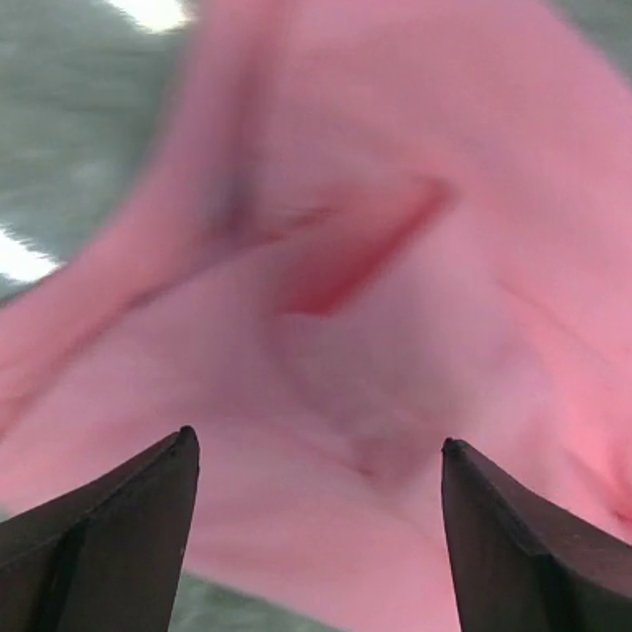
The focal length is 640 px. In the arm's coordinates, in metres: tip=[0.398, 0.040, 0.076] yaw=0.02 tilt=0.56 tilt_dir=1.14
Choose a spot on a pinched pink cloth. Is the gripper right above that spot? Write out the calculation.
Pinched pink cloth: pixel (408, 225)
Going straight down, the gripper lands at: (279, 364)
Error right in the image ≈ 0.042 m
Error up in the image ≈ 0.042 m
Image right, in the arm's axes = (cos(yaw), sin(yaw)) = (cos(0.02), sin(0.02)) = (1.000, 0.020)
Image up, in the arm's axes = (-sin(yaw), cos(yaw)) = (-0.020, 1.000)
Move = error right · image right + error up · image up = 0.042 · (1.000, 0.020) + 0.042 · (-0.020, 1.000) = (0.041, 0.043) m
Goal = tip + move = (0.398, 0.040) + (0.041, 0.043) = (0.439, 0.083) m
Distance to move = √(0.041² + 0.043²) = 0.059 m
Lined up (within 0.02 m)? 0.059 ≥ 0.02, so no
